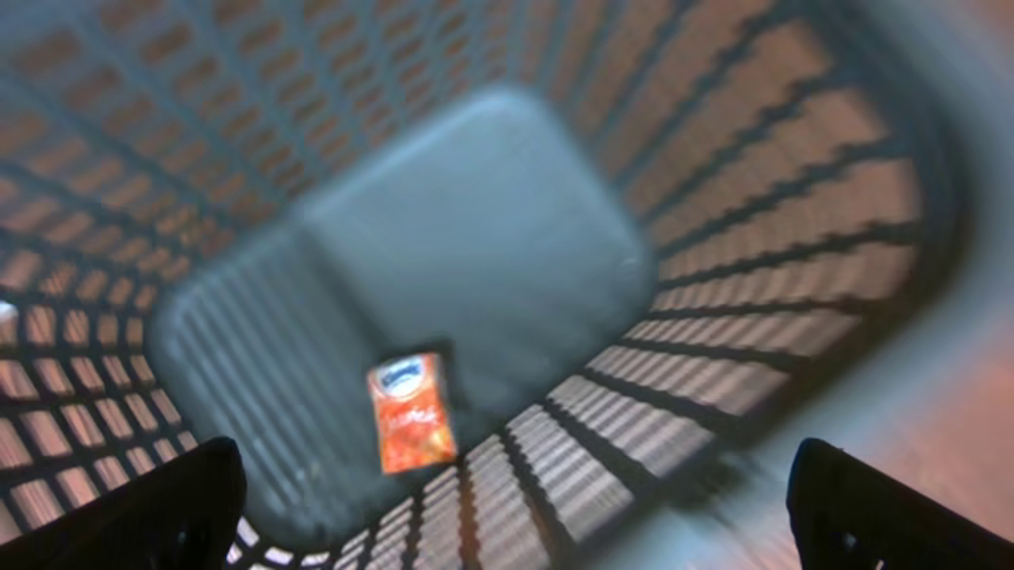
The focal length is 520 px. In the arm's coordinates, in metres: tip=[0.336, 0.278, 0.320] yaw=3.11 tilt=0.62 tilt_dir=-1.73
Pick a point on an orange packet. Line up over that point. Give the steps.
Orange packet: pixel (409, 412)
Spot straight below the gripper: (472, 393)
Error right in the image ≈ -0.045 m
Error up in the image ≈ -0.012 m
Image right, in the arm's axes = (cos(yaw), sin(yaw)) = (cos(3.11), sin(3.11)) = (-1.000, 0.032)
Image up, in the arm's axes = (-sin(yaw), cos(yaw)) = (-0.032, -1.000)
Move = error right × image right + error up × image up = -0.045 × (-1.000, 0.032) + (-0.012) × (-0.032, -1.000) = (0.045, 0.011) m
New position = tip + move = (0.336, 0.278) + (0.045, 0.011) = (0.381, 0.289) m
Length of the move = √(0.045² + 0.011²) = 0.046 m
Lined up to begin with (within 0.02 m)? 0.046 ≥ 0.02, so no
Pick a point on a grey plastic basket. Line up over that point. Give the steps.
Grey plastic basket: pixel (734, 116)
Spot straight below the gripper: (472, 393)
Error right in the image ≈ 0.131 m
Error up in the image ≈ 0.149 m
Image right, in the arm's axes = (cos(yaw), sin(yaw)) = (cos(3.11), sin(3.11)) = (-1.000, 0.032)
Image up, in the arm's axes = (-sin(yaw), cos(yaw)) = (-0.032, -1.000)
Move = error right × image right + error up × image up = 0.131 × (-1.000, 0.032) + 0.149 × (-0.032, -1.000) = (-0.136, -0.145) m
New position = tip + move = (0.336, 0.278) + (-0.136, -0.145) = (0.200, 0.133) m
Length of the move = √((-0.136)² + (-0.145)²) = 0.199 m
Lined up to begin with (within 0.02 m)? 0.199 ≥ 0.02, so no
